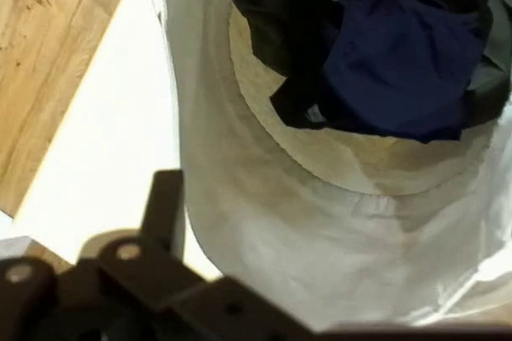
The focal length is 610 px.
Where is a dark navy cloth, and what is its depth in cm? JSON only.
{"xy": [386, 45], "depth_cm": 65.2}
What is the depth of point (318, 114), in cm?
70.9
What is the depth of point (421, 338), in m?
0.095
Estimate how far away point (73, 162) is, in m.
1.046
